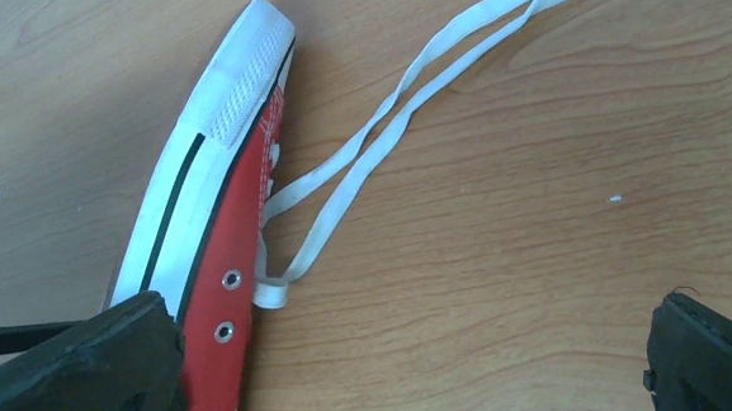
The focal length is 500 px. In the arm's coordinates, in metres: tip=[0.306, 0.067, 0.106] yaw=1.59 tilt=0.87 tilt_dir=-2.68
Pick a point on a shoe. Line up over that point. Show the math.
Shoe: pixel (234, 259)
Going straight down, the gripper lands at: (532, 314)
Gap right in the picture ≈ -0.106 m
Gap up in the picture ≈ 0.019 m
Picture right, in the arm's axes = (cos(yaw), sin(yaw)) = (cos(1.59), sin(1.59)) = (-0.019, 1.000)
Picture up, in the arm's axes = (-sin(yaw), cos(yaw)) = (-1.000, -0.019)
Move = gap right × picture right + gap up × picture up = -0.106 × (-0.019, 1.000) + 0.019 × (-1.000, -0.019) = (-0.017, -0.106) m
Goal = tip + move = (0.306, 0.067) + (-0.017, -0.106) = (0.289, -0.039) m
Length of the move = √((-0.017)² + (-0.106)²) = 0.107 m
Lined up before moving (within 0.02 m)? 0.107 ≥ 0.02, so no
